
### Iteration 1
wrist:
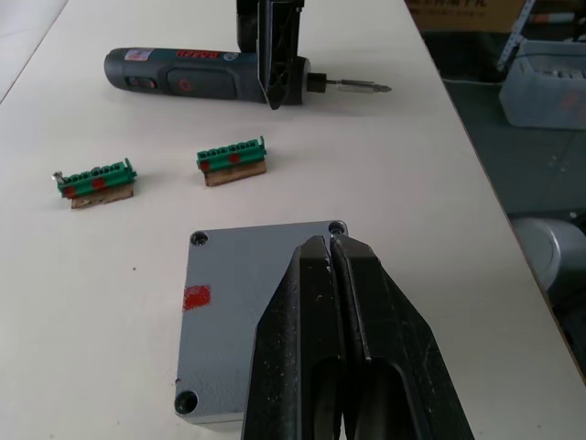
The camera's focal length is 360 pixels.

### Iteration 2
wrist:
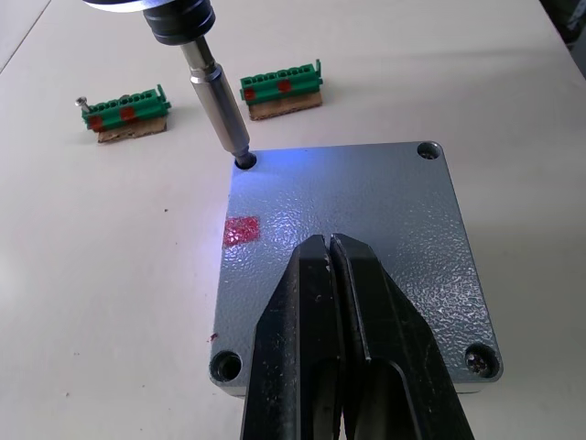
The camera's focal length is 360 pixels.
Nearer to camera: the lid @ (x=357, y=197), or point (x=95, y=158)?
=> The lid @ (x=357, y=197)
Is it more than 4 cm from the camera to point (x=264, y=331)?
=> Yes
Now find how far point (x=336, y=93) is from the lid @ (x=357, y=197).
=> 12.9 cm
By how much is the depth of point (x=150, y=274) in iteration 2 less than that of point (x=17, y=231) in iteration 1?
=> 6.7 cm
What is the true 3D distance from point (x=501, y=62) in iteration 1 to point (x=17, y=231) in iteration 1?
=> 156.9 cm
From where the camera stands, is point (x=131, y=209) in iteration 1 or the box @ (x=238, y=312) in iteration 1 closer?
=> The box @ (x=238, y=312) in iteration 1
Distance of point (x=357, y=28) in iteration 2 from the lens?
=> 25.4 cm
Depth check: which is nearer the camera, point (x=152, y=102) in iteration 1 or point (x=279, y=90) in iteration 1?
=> Point (x=279, y=90) in iteration 1
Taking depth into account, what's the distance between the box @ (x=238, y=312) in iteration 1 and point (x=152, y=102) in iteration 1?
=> 23.7 cm
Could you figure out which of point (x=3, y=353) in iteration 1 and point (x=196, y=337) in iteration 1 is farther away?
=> Point (x=3, y=353) in iteration 1
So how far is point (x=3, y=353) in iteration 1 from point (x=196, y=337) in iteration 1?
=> 13.2 cm
